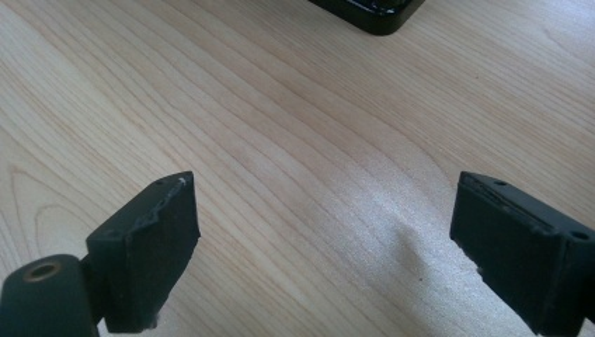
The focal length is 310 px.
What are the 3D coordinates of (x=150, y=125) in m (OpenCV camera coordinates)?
(-0.073, -0.021, 0.153)

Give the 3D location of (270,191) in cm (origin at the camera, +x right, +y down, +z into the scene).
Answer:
(-1.2, 1.0, 13.6)

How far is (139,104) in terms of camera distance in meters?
0.158

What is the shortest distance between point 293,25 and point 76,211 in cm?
14.5

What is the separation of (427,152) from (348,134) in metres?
0.036

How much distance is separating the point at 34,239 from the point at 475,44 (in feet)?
0.762

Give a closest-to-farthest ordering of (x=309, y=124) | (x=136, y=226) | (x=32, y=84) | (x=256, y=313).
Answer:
(x=136, y=226), (x=256, y=313), (x=309, y=124), (x=32, y=84)

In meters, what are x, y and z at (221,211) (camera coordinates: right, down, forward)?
(-0.033, 0.019, 0.134)

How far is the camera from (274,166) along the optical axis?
0.459ft

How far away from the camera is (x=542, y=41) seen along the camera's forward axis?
0.513 ft

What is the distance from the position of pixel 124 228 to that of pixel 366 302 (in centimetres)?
9.1

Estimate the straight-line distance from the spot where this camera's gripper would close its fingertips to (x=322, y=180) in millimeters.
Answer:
24

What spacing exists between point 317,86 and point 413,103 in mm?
47

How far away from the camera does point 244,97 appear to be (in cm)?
15.5

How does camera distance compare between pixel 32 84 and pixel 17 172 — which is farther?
pixel 32 84

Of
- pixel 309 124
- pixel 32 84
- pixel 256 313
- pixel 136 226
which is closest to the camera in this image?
pixel 136 226

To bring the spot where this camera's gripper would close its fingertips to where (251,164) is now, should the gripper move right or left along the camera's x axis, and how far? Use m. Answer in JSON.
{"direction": "left", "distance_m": 0.030}

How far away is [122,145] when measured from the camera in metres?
0.150

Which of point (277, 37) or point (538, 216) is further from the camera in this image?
point (277, 37)

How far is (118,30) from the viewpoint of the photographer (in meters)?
0.180

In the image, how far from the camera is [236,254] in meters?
0.126

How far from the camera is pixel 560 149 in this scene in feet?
0.440

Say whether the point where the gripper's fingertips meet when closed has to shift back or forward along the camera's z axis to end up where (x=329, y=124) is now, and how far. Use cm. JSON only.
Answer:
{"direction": "forward", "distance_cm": 3.4}

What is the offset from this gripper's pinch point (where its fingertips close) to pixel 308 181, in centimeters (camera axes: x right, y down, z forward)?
(-0.4, 0.0, 2.4)

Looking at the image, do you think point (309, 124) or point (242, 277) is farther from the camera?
point (309, 124)

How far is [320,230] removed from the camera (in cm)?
12.8
